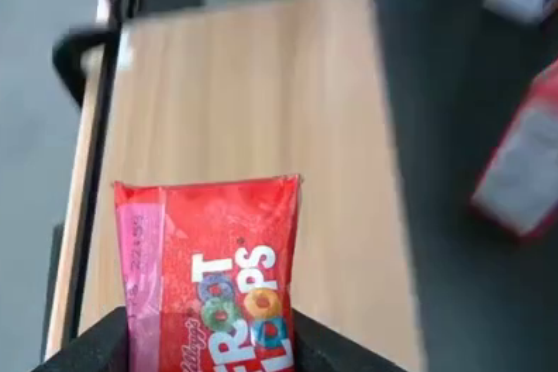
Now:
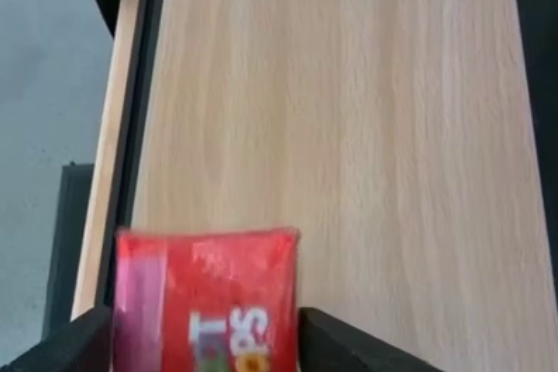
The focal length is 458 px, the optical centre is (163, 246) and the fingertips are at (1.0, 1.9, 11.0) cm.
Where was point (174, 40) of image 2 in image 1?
[122, 114]
